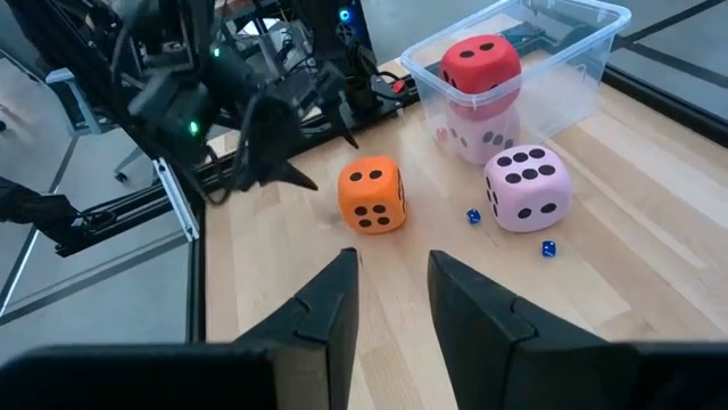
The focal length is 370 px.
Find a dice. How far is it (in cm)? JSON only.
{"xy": [372, 204], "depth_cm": 47.3}
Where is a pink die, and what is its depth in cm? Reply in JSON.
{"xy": [527, 175], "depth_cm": 42.0}
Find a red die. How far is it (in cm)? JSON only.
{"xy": [481, 62], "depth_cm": 44.6}
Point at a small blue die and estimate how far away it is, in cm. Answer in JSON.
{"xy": [549, 245], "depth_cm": 43.0}
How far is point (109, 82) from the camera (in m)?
0.534
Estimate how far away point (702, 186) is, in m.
0.436
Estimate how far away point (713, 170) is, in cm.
44.5
